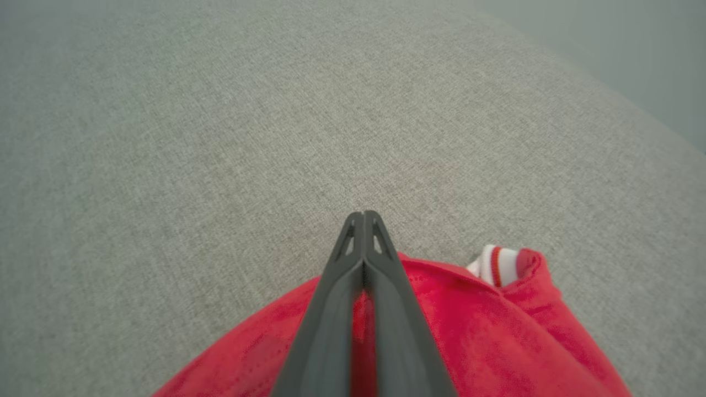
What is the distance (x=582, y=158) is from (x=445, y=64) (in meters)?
0.107

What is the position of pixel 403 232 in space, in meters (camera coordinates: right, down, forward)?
(0.024, 0.017, 0.127)

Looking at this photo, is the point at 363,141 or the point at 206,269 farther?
the point at 363,141

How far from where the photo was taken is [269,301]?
0.110m

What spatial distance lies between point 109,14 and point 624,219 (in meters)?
0.399

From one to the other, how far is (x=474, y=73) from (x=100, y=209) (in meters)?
0.240

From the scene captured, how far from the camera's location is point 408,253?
12.2cm

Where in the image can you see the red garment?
[469, 320]

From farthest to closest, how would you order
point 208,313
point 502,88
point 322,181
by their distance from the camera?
1. point 502,88
2. point 322,181
3. point 208,313

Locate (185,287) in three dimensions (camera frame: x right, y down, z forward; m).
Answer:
(-0.071, 0.038, 0.113)

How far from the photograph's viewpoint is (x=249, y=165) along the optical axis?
0.143 metres

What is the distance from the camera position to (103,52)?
0.192 metres

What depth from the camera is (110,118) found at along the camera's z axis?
15.9cm

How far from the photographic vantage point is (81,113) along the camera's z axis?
0.162 metres

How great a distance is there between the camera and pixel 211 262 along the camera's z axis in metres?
0.118

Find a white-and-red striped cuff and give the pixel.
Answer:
(494,264)

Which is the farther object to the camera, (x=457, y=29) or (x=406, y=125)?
(x=457, y=29)

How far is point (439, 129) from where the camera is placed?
0.160 metres
